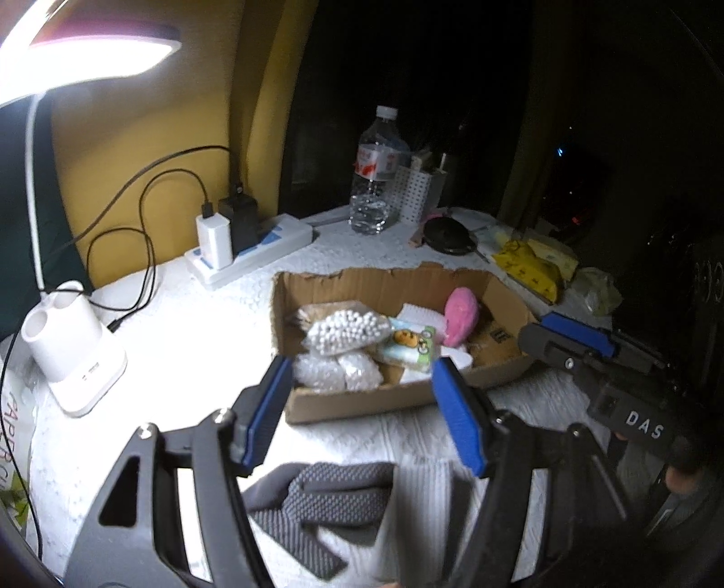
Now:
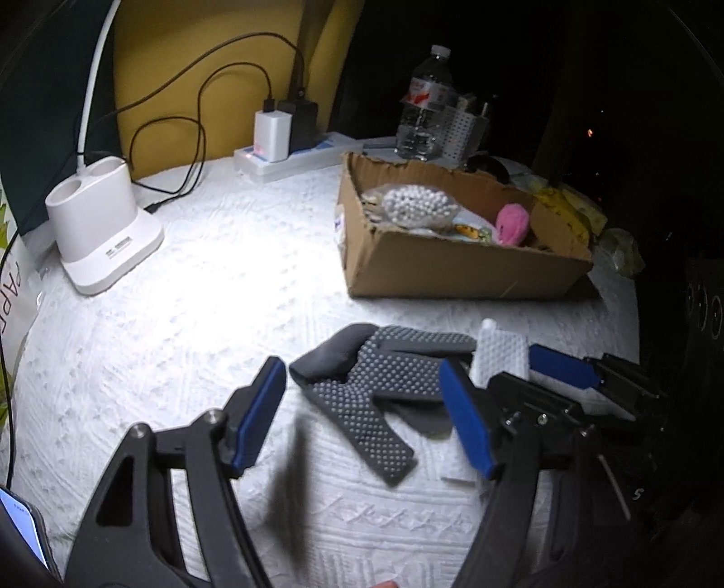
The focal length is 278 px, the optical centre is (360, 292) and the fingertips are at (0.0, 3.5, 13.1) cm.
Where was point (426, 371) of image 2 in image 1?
[345, 503]
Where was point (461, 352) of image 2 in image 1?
[379, 484]
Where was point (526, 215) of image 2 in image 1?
[474, 305]
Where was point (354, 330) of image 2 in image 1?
[283, 472]
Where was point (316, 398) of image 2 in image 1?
[257, 523]
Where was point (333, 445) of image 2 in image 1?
[276, 553]
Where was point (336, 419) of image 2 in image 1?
[274, 538]
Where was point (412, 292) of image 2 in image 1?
[347, 415]
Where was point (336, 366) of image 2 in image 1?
[270, 501]
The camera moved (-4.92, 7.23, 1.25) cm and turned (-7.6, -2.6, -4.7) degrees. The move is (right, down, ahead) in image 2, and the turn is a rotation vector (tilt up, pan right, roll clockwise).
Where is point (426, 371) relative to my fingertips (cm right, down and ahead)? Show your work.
Same point in image 1: (345, 503)
Lens distortion: too large to triangulate
Depth ≈ 14.5 cm
Right of the camera ≈ 3.6 cm
Down from the camera ≈ 4.3 cm
From the fingertips = (right, down, depth) - fingertips = (3.6, 4.3, 14.5) - (0.0, 3.5, 13.1) = (3.6, 0.8, 1.4) cm
Would the fingertips close on that exact spot? maybe
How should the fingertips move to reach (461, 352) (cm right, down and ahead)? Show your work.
Same point in image 1: (379, 484)
Lens distortion: large, but it mostly cancels out here
With the camera's turn undone = (379, 484) rotated by (7.6, 2.6, 4.7) degrees = (377, 436)
Shift in x = 377 - 461 = -84 px
Pixels from centre = 377 - 360 = 17 px
Depth = (focal length × move right - pixels from centre × move ahead) / shift = (278 × (-4.92) - 17 × 1.25) / (-84) = (-1367.76 - 21.25) / (-84) = -1389.01 / (-84) = 16.5 cm
Right of the camera ≈ 6.4 cm
Down from the camera ≈ 3.8 cm
From the fingertips = (right, down, depth) - fingertips = (6.4, 3.8, 16.5) - (0.0, 3.5, 13.1) = (6.4, 0.3, 3.4) cm
Would the fingertips close on that exact spot? no
